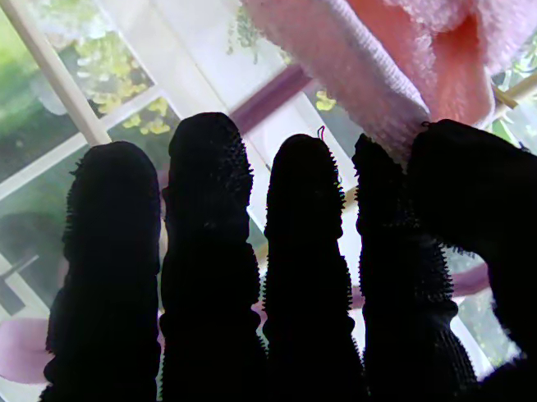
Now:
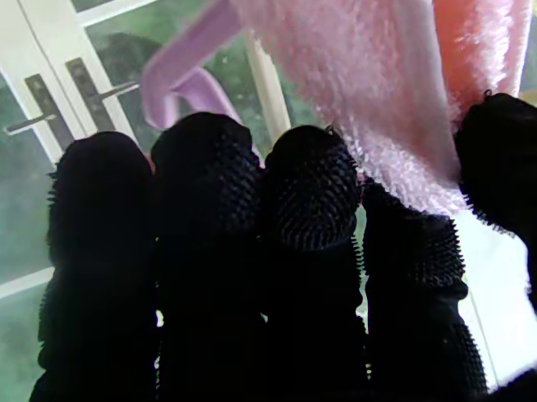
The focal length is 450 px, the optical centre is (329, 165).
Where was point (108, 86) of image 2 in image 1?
[7, 266]
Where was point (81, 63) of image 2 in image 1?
out of view
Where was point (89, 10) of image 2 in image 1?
out of view
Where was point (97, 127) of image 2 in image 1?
[4, 308]
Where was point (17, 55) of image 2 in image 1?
out of view
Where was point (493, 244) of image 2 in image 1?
hidden
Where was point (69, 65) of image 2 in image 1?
out of view
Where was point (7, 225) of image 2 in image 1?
out of view
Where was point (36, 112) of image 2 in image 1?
out of view
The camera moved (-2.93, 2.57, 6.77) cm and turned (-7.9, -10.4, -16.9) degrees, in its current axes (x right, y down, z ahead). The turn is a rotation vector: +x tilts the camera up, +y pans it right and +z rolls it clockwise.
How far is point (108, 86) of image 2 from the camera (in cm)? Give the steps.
Match in image 1: (7, 266)
Lens distortion: small
With the camera's turn undone = (7, 266) rotated by (7.9, 10.4, 16.9) degrees = (114, 121)
Shift in y = 121 - 86 = 35 px
Pixels from centre = 121 - 165 = -44 px
Depth = (focal length · move down - pixels from centre · move ahead) / shift = (450 · 2.57 - (-44) · 6.77) / 35 = (1156.5 - (-297.88)) / 35 = 1454.38 / 35 = 41.6 cm
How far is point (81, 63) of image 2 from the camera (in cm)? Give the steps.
Match in image 1: out of view, so can't triangulate
Estimated depth ≈ 41.0 cm
